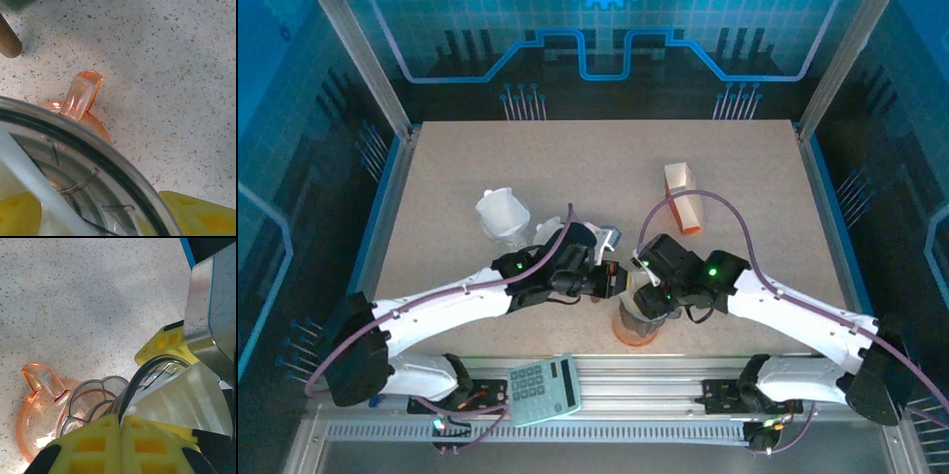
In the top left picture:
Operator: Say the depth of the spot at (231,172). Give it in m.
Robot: 0.218 meters
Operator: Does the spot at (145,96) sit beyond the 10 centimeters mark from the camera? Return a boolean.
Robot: true
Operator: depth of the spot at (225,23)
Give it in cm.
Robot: 21.4 centimeters
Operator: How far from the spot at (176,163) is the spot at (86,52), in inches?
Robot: 5.3 inches
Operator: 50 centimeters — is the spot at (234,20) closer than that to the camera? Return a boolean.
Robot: true
